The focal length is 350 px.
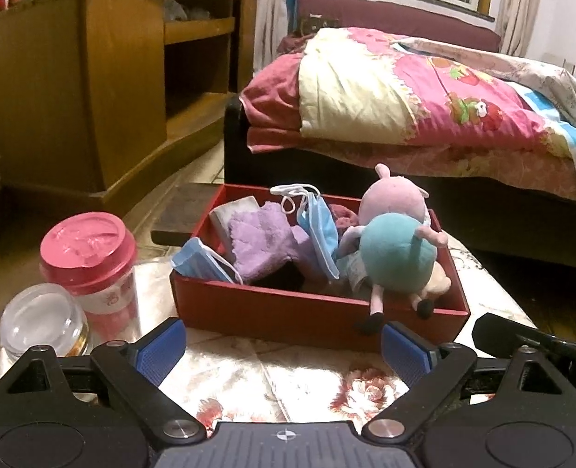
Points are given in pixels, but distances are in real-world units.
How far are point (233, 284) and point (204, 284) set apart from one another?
0.085ft

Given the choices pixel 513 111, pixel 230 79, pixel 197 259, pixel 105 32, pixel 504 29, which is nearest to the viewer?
pixel 197 259

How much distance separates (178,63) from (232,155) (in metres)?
1.108

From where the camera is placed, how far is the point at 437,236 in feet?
0.867

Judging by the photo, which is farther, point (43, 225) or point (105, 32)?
point (43, 225)

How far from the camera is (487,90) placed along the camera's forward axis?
0.517 meters

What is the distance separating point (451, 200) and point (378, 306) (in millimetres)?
402

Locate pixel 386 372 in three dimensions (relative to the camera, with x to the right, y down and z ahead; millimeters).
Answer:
(96, 134, 310)

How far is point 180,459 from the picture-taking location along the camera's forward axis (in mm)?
49

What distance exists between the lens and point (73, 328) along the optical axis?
0.178m

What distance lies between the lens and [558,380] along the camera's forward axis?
65 millimetres

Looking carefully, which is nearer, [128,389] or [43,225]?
[128,389]

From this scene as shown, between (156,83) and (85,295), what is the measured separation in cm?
85.0

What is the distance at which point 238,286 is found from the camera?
0.297 meters

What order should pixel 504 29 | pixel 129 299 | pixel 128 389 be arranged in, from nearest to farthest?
1. pixel 128 389
2. pixel 129 299
3. pixel 504 29

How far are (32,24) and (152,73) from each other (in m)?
0.380

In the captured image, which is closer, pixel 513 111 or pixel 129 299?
pixel 129 299

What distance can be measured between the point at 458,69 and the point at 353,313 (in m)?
0.521

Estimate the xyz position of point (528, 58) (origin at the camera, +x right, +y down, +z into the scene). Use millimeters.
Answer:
(2108, -1561, 2225)

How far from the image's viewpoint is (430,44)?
832 mm

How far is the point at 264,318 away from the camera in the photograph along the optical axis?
313mm

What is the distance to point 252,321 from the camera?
0.317m

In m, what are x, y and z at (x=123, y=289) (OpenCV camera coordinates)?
(-0.124, 0.041, 0.240)
